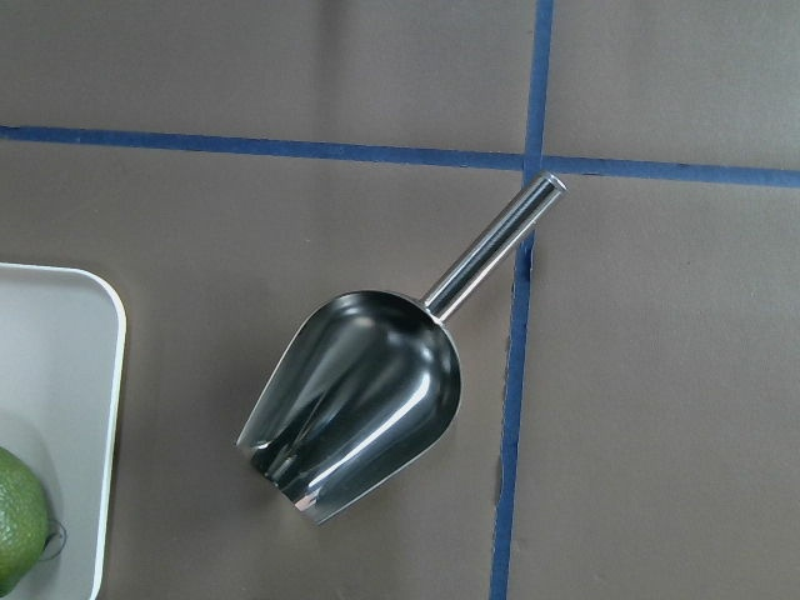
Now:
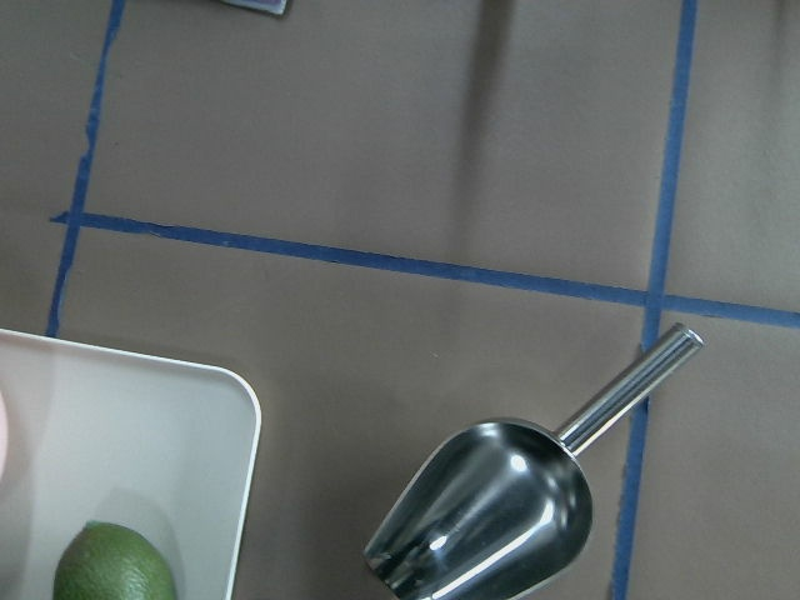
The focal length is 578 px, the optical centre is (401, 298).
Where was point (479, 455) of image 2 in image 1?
[346, 330]
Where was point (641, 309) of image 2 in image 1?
[519, 173]
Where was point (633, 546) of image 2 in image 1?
[523, 420]
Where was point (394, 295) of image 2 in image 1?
[260, 180]
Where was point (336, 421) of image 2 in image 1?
[208, 318]
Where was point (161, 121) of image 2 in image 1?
[1, 14]
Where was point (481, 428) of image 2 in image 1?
[343, 300]
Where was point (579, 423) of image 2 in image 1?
[444, 286]
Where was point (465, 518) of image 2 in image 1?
[339, 397]
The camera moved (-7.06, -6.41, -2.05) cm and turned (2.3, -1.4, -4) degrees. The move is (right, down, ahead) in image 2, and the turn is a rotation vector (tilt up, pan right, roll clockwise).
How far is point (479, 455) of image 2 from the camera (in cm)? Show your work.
In image 1: (346, 330)
Lens distortion: small
With the camera's turn undone = (346, 330) rotated by (-2.3, 1.4, 4) degrees = (357, 350)
Disparity in x = 357 - 479 = -122 px
Pixels from centre = 357 - 401 = -44 px
Depth = (focal length × move right - pixels from centre × move ahead) / disparity = (578 × (-7.06) - (-44) × (-2.05)) / (-122) = (-4080.68 - 90.2) / (-122) = -4170.88 / (-122) = 34.2 cm
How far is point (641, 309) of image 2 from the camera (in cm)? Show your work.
In image 1: (519, 173)
Lens distortion: small
With the camera's turn undone = (519, 173) rotated by (-2.3, 1.4, 4) degrees = (540, 205)
Disparity in y = 205 - 309 = -104 px
Pixels from centre = 205 - 298 = -93 px
Depth = (focal length × move down - pixels from centre × move ahead) / disparity = (578 × (-6.41) - (-93) × (-2.05)) / (-104) = (-3704.98 - 190.65) / (-104) = -3895.63 / (-104) = 37.5 cm
